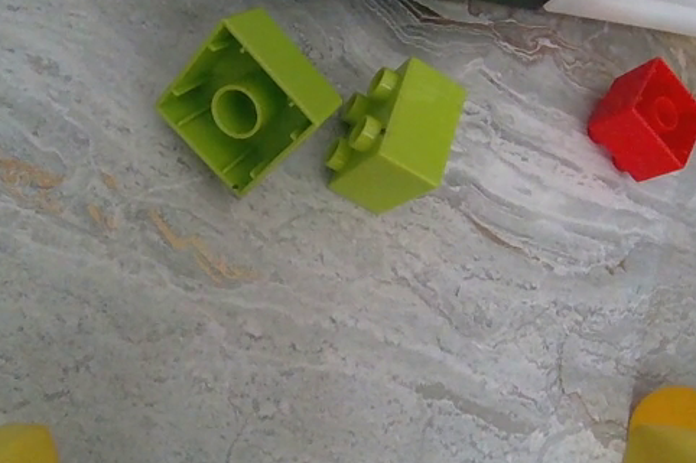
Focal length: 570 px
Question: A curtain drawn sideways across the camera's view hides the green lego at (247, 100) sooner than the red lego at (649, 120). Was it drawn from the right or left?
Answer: left

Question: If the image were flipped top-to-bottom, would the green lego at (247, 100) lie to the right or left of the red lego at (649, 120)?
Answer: left

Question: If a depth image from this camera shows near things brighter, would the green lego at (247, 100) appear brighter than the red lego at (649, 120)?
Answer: yes

